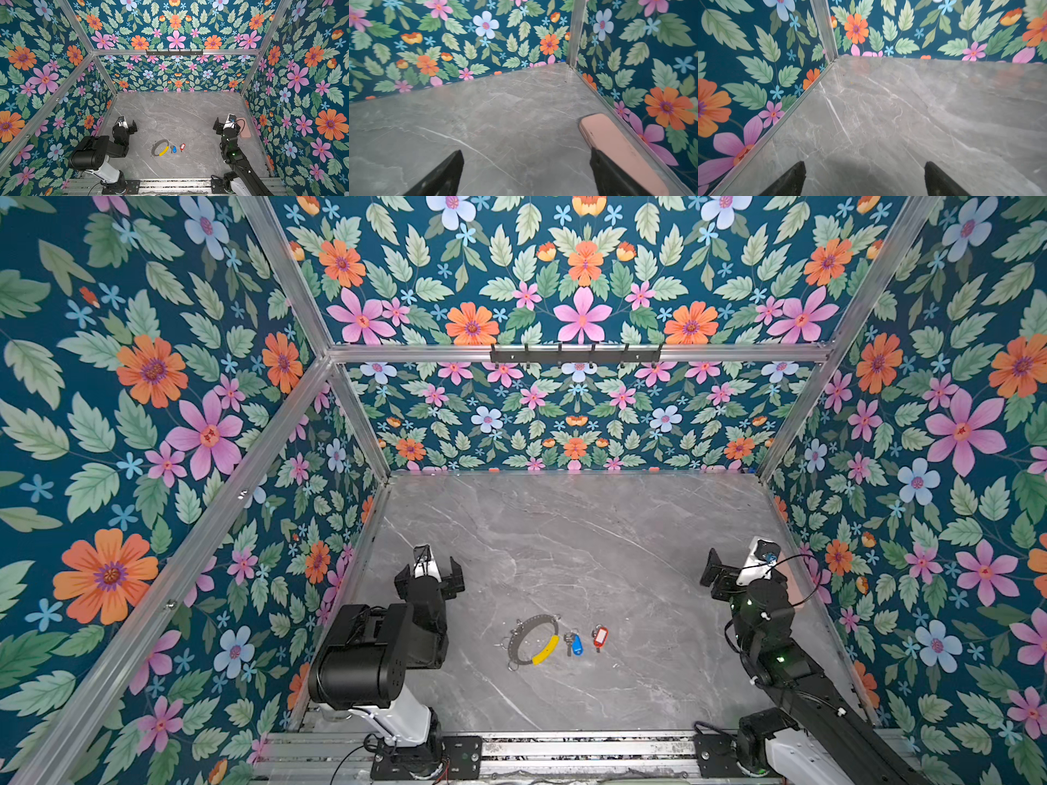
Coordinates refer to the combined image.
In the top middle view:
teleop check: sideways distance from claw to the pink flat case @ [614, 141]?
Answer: The left-right offset of the pink flat case @ [614, 141] with respect to the end effector is 18.1 centimeters to the right.
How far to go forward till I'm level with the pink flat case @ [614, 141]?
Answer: The pink flat case @ [614, 141] lies ahead of the gripper tips, along the gripper axis, by 12.6 centimeters.
